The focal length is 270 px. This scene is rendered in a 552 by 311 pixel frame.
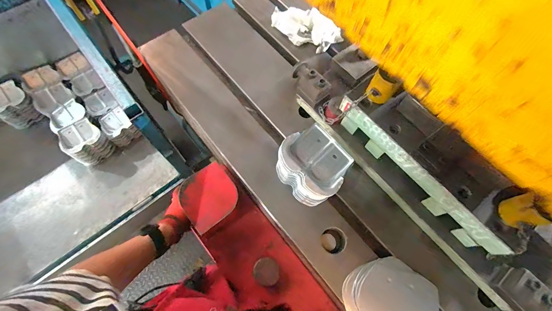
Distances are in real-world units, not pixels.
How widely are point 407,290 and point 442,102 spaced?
479 millimetres

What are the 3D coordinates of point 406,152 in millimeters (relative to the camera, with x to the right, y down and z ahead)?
(244, -6, 501)

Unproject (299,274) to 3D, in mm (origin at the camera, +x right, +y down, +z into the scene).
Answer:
(52, 265, 598)

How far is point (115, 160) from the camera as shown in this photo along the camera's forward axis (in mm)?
1005

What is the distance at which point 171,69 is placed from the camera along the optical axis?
0.722 metres

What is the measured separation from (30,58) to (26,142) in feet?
1.056

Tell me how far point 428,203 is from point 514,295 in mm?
190

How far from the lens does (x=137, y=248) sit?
477mm

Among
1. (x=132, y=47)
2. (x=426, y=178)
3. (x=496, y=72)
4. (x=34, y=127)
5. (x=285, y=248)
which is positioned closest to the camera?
(x=496, y=72)

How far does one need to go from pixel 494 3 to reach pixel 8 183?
140.8 cm

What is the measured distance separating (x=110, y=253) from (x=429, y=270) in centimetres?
59.2

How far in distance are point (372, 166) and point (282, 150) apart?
0.228m

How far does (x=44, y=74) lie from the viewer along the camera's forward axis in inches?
37.76

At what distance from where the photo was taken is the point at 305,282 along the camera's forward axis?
1.943 ft

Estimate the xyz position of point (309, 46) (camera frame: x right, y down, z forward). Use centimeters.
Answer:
(9.2, -29.7, 73.2)

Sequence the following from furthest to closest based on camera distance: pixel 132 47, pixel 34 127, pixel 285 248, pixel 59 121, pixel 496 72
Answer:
1. pixel 34 127
2. pixel 59 121
3. pixel 132 47
4. pixel 285 248
5. pixel 496 72

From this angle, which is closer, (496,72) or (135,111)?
(496,72)

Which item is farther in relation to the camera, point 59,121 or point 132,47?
point 59,121

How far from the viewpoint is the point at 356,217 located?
1.921 ft

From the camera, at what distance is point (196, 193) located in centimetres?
57.5

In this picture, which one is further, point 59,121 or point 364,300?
point 59,121

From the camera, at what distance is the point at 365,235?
1.879 ft

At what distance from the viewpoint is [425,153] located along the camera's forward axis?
0.476 meters
